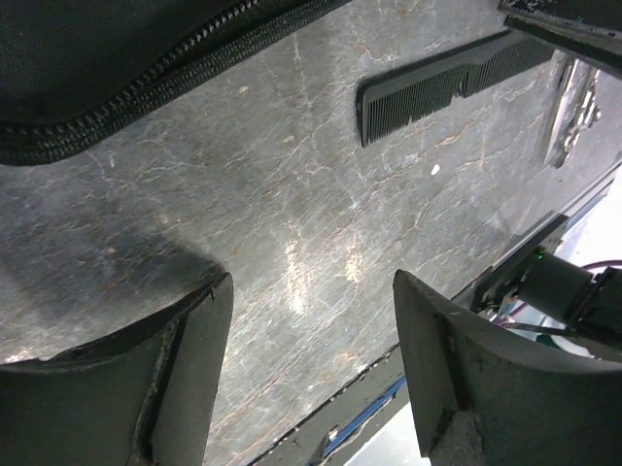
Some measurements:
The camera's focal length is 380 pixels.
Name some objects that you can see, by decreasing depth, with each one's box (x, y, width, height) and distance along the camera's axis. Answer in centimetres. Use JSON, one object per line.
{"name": "black comb", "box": [357, 31, 197, 116], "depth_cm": 16.4}
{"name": "black zippered case", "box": [0, 0, 349, 165], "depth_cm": 8.2}

